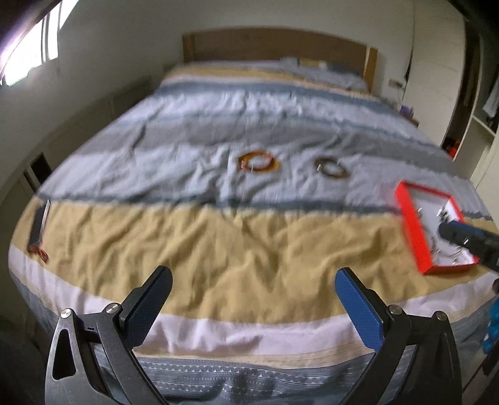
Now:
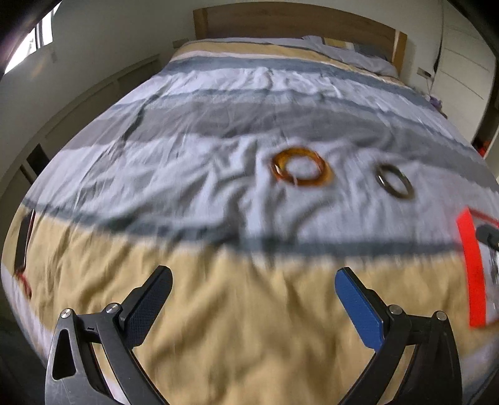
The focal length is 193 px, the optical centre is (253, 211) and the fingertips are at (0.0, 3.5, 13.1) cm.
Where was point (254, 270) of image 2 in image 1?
[224, 216]
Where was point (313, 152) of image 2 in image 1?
[268, 152]
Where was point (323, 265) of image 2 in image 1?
[267, 213]
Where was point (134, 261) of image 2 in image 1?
[146, 217]
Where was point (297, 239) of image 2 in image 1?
[251, 200]
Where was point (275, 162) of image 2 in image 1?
[241, 159]
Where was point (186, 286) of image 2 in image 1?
[182, 226]
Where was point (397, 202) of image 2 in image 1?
[331, 180]
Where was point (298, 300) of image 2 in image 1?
[250, 229]
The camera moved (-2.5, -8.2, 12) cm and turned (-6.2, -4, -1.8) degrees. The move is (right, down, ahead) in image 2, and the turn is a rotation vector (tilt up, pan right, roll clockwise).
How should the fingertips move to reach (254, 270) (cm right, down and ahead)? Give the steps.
In image 1: (224, 216)
Lens distortion: small
Without the rotation = (224, 216) rotated by (6.2, 4, 1.8) degrees = (238, 194)
Shift in y = 194 - 270 = -76 px
Pixels from centre = 194 - 211 = -17 px
Depth = (focal length * move down - pixels from centre * move ahead) / shift = (193 * (-8.2) - (-17) * 12) / (-76) = (-1582.6 - (-204)) / (-76) = -1378.6 / (-76) = 18.1 cm
Right of the camera ≈ 0.2 cm
Down from the camera ≈ 5.7 cm
From the fingertips = (right, down, depth) - fingertips = (0.2, 5.7, 18.1) - (0.0, 3.5, 13.1) = (0.2, 2.2, 5.0) cm
Is that point where the fingertips would close? no
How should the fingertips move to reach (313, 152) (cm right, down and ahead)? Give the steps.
In image 1: (268, 152)
Lens distortion: too large to triangulate
Depth ≈ 26.4 cm
Right of the camera ≈ 8.9 cm
Down from the camera ≈ -8.8 cm
From the fingertips = (right, down, depth) - fingertips = (8.9, -8.8, 26.4) - (0.0, 3.5, 13.1) = (8.9, -12.3, 13.3) cm
Is that point where the fingertips would close? no
